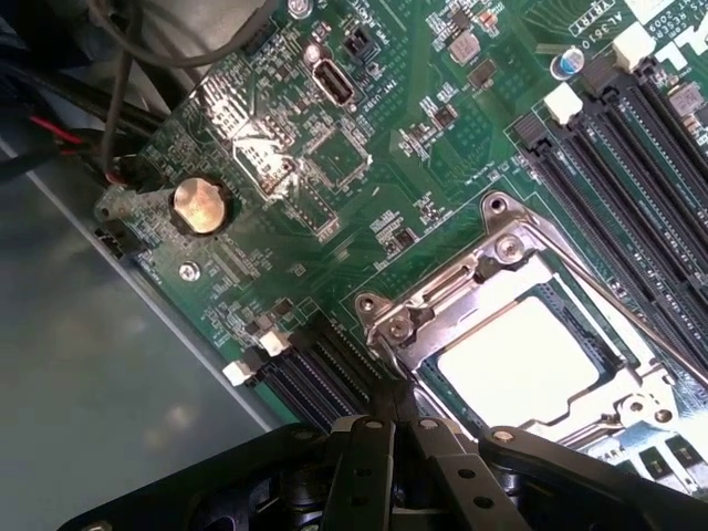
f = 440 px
Seen from the camera, the thin locking lever at <597, 282> lies at a depth of 0.139m.
Seen from the camera, the cpu cover at <470, 271> lies at a depth of 0.142m.
Seen from the camera, pixel <576, 281> lies at a depth of 0.139m.
Seen from the camera, pixel <482, 118> lies at a depth of 0.133m.
Seen from the camera, pixel <79, 370> lies at a depth of 0.172m.
Seen from the camera, pixel <581, 69> lies at a depth of 0.114m.
